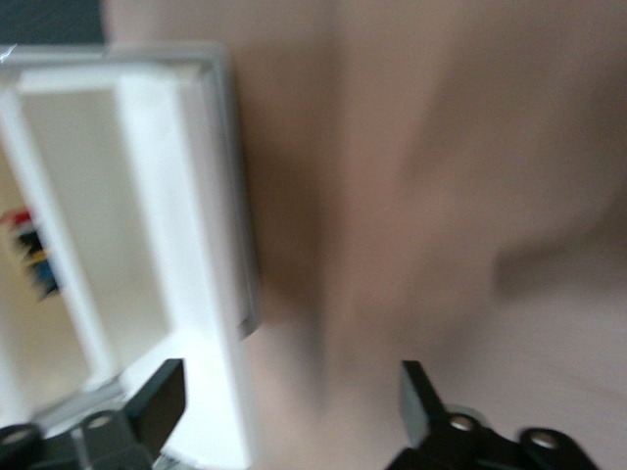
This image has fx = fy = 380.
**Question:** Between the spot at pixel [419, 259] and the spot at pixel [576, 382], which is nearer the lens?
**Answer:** The spot at pixel [576, 382], I think.

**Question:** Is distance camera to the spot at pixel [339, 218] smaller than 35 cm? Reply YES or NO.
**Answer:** YES.

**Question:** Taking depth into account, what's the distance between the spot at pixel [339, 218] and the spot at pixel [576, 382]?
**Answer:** It's about 15.0 cm.

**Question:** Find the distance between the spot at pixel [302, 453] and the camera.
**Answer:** Depth: 42.3 cm.

